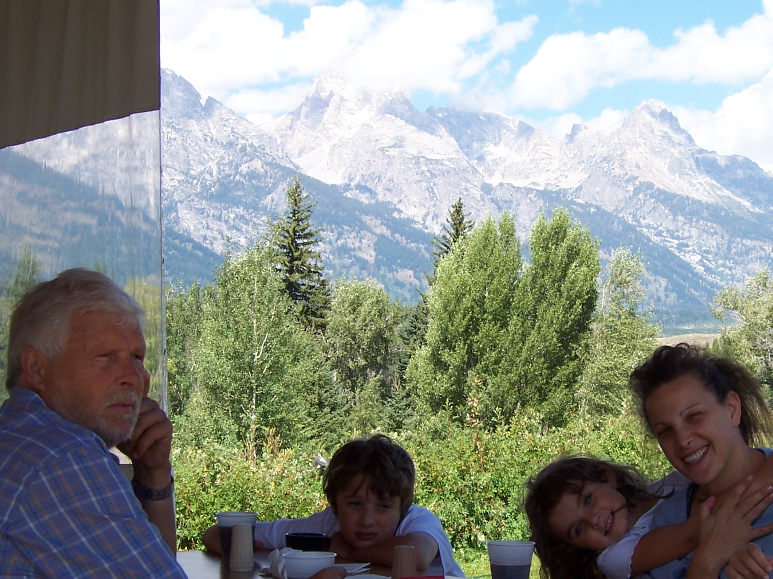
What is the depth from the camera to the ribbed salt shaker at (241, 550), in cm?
222.1
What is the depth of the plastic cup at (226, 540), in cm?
233.6
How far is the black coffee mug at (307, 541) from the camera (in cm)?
209.4
